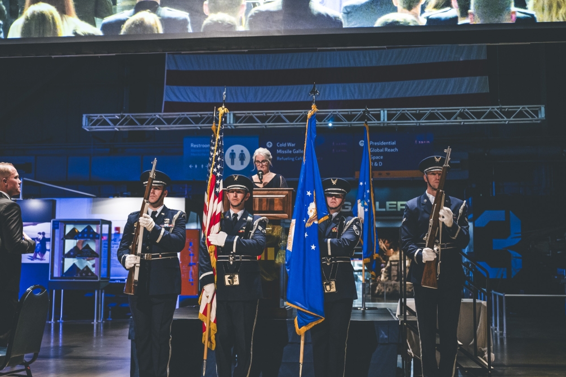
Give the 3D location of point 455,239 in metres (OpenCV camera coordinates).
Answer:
(1.39, 0.41, 4.59)

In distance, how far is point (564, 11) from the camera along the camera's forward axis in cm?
375

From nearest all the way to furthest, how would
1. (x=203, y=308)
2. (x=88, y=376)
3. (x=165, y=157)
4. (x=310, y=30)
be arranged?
(x=310, y=30) → (x=203, y=308) → (x=88, y=376) → (x=165, y=157)

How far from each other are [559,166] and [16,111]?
16.0 m

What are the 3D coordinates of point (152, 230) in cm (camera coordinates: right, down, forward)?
(-107, 35, 473)

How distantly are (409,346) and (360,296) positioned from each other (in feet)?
30.9

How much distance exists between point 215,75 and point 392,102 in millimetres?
3510

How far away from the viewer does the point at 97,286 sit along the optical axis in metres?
10.8

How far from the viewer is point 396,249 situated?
16.3 metres

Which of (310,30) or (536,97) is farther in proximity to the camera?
(536,97)

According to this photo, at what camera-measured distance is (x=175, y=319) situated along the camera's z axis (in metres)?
5.37

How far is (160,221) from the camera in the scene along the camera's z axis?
16.4 feet

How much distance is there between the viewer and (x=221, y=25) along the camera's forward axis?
3.98m

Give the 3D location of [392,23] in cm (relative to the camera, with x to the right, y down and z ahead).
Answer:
(74, -112, 387)

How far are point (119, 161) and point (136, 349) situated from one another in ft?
42.4

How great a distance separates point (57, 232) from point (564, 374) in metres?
9.47

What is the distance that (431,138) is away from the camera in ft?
37.9

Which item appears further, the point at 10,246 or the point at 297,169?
the point at 297,169

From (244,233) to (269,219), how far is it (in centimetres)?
66

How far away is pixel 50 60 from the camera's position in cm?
1802

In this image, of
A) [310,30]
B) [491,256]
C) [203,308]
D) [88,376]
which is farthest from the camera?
[491,256]

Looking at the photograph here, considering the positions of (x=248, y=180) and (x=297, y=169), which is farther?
(x=297, y=169)

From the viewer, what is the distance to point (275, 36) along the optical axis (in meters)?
3.96
